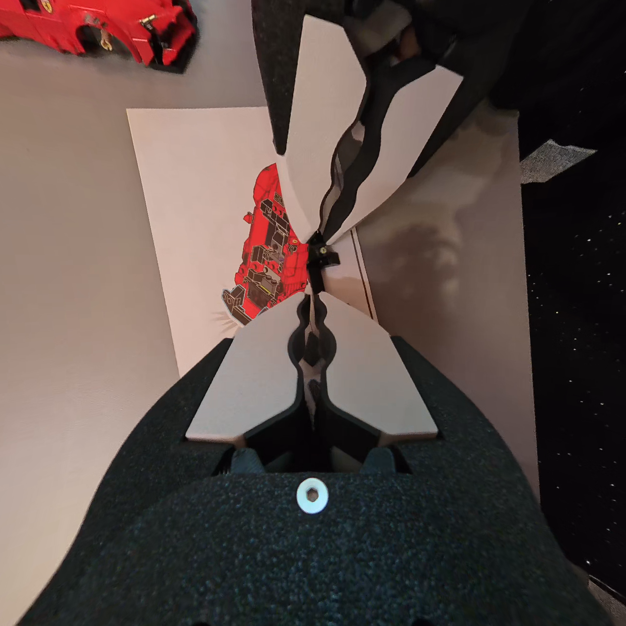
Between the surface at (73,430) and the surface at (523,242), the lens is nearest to the surface at (73,430).
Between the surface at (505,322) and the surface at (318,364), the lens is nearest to the surface at (318,364).
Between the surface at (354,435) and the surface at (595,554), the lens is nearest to the surface at (354,435).
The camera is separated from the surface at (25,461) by 13.1 cm.
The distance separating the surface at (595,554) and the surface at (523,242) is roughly 21.9 cm.
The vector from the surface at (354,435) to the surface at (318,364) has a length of 9.7 cm.
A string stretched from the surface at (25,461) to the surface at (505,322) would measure 30.3 cm.
